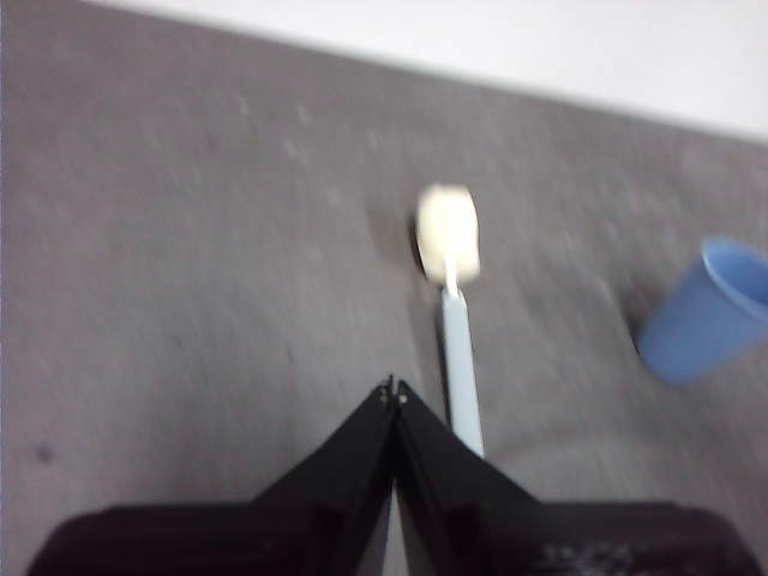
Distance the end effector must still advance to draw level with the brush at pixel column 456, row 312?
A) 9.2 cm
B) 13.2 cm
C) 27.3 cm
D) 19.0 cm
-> C)
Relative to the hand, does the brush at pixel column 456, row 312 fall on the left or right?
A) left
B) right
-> B)
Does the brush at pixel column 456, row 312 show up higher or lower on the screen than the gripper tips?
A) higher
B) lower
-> A)
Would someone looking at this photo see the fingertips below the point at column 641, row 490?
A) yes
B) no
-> B)
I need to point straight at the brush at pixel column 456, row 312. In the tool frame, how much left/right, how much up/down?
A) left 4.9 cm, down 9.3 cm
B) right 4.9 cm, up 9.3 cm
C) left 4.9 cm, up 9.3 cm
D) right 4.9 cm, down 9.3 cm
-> D)
